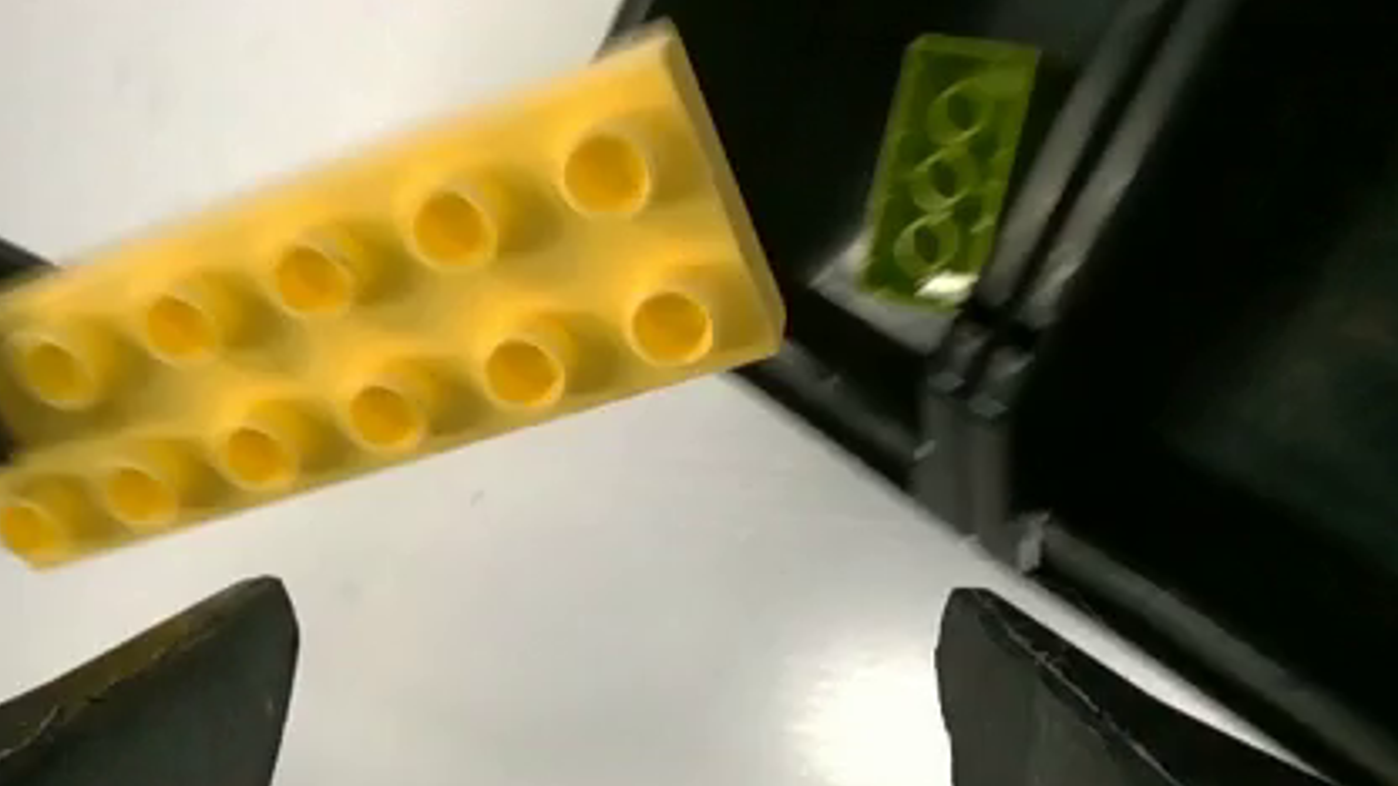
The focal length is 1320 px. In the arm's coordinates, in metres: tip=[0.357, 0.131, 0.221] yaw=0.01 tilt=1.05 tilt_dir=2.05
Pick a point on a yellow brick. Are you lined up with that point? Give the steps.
Yellow brick: at (515, 267)
Going straight down, the gripper lands at: (1136, 539)
Gap right in the picture ≈ 0.009 m (measured in the arm's xy plane; from this camera angle, the point appears left of the landing spot)
Gap up in the picture ≈ 0.035 m
Picture right, in the arm's axes = (cos(yaw), sin(yaw)) = (cos(0.01), sin(0.01)) = (1.000, 0.010)
Picture up, in the arm's axes = (-sin(yaw), cos(yaw)) = (-0.010, 1.000)
Move = gap right · picture right + gap up · picture up = 0.009 · (1.000, 0.010) + 0.035 · (-0.010, 1.000) = (0.009, 0.035) m
Goal = tip + move = (0.357, 0.131) + (0.009, 0.035) = (0.366, 0.166) m
Distance to move = √(0.009² + 0.035²) = 0.036 m
Lined up (within 0.02 m)? 0.036 ≥ 0.02, so no
